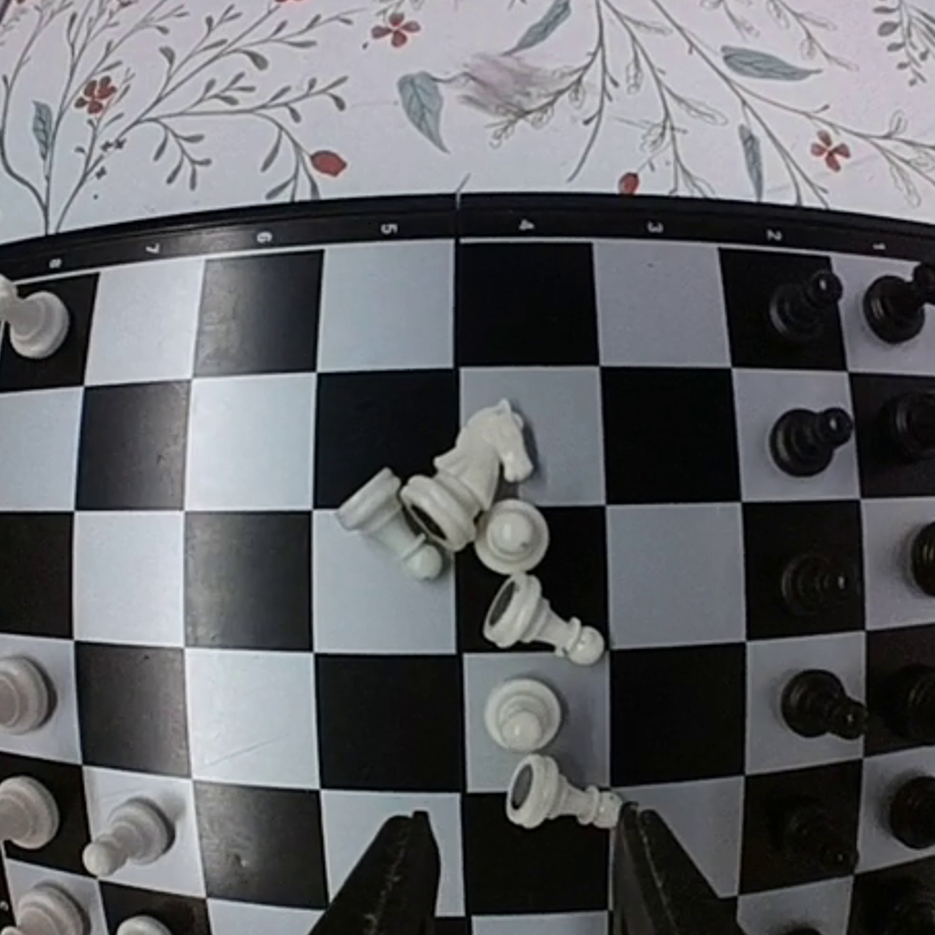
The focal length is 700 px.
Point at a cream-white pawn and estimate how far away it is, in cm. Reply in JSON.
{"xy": [520, 616], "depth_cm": 13.4}
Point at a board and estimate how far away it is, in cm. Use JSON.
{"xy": [254, 674], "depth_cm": 14.5}
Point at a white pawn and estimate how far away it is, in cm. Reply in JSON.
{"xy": [40, 318], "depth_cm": 14.6}
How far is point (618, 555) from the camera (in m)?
0.151
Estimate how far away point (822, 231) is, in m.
0.163
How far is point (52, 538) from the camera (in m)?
0.147
